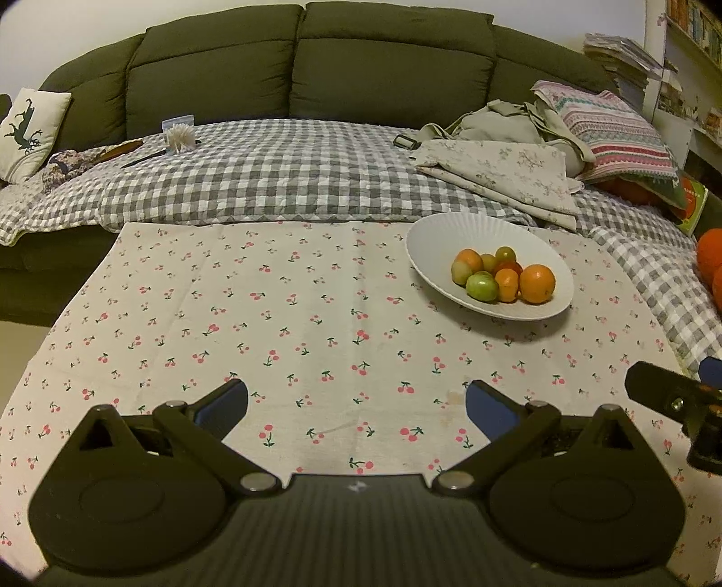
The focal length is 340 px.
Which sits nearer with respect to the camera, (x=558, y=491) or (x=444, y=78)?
(x=558, y=491)

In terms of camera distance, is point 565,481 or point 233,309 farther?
point 233,309

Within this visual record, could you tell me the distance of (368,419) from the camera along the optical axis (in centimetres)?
25.6

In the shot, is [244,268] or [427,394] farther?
[244,268]

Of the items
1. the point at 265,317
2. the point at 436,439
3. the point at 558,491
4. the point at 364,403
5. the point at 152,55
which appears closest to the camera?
the point at 558,491

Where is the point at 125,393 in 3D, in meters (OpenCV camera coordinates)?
(-0.215, 0.084, 0.251)

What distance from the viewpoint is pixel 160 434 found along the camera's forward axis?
7.8 centimetres

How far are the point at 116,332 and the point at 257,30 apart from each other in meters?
0.981

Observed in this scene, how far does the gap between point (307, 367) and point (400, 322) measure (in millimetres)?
107

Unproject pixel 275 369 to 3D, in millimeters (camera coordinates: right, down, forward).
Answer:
(-73, 59, 290)

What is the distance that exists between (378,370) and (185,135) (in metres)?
0.630

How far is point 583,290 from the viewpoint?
1.261ft

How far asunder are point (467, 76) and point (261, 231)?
2.554 ft

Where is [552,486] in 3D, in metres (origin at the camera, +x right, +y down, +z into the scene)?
(0.039, 0.037, 0.052)

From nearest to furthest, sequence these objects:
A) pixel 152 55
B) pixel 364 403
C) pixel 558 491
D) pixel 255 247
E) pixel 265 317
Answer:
pixel 558 491, pixel 364 403, pixel 265 317, pixel 255 247, pixel 152 55

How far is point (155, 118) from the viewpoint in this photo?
0.816 metres

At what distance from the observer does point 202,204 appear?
1.528 ft

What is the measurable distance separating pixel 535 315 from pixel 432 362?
118 millimetres

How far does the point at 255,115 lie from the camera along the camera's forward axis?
2.767ft

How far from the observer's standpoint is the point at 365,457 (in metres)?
0.231

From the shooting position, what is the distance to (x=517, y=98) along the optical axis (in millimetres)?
804

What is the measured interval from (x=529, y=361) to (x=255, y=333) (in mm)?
276

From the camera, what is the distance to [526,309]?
327 mm
